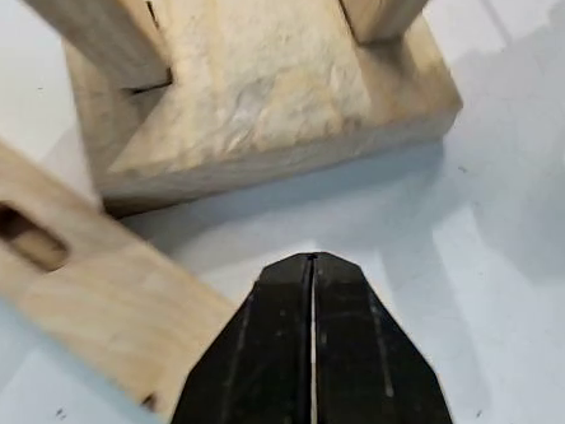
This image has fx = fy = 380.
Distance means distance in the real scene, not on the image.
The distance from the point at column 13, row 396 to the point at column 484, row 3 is 0.250 m.
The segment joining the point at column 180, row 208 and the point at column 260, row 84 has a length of 0.050 m.
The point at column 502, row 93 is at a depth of 0.171 m.
